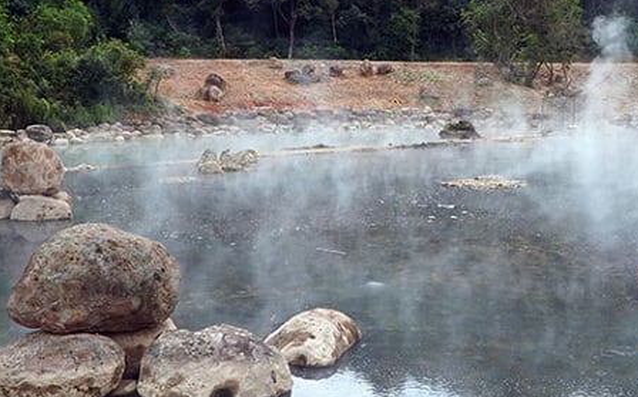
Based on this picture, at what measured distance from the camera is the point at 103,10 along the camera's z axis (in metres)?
42.9

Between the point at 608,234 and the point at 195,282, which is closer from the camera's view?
the point at 195,282

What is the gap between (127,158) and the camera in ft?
73.1

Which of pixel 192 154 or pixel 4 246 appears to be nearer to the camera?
pixel 4 246

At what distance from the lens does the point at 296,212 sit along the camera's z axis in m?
14.3

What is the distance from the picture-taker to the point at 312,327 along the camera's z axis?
750cm

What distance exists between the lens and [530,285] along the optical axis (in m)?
9.61

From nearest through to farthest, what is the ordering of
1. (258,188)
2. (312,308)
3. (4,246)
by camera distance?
(312,308), (4,246), (258,188)

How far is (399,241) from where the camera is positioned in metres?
12.0

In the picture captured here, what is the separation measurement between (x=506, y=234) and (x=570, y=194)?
429 centimetres

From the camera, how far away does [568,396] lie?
6476mm

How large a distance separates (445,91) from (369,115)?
534 centimetres

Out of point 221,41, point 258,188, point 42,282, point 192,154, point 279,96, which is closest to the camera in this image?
point 42,282

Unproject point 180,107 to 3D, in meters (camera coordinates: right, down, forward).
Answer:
(-5.34, -3.52, 30.73)

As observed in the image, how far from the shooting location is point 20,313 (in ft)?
22.0

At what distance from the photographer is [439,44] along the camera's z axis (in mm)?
44812

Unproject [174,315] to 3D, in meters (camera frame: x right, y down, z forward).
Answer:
(-1.54, 1.25, 8.55)

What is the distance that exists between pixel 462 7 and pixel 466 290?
120ft

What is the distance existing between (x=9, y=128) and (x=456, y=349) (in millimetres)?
22621

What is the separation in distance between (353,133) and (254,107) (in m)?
4.79

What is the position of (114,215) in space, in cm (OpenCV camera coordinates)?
(-356, 30, 1396)

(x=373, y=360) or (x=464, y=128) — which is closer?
(x=373, y=360)

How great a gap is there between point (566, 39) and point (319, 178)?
62.7 feet
